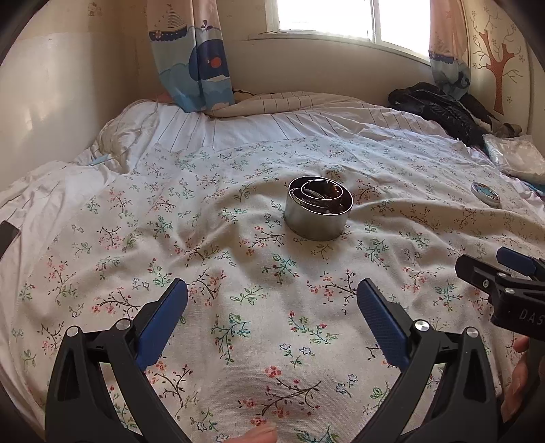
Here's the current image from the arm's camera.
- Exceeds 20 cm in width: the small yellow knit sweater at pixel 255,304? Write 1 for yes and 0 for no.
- This image doesn't seem to have a small yellow knit sweater in it.
- Ignore everything else; how wide is the tin at pixel 318,211? [cm] Reply in plain English.
- The true width of the tin at pixel 318,211 is 9.1 cm.
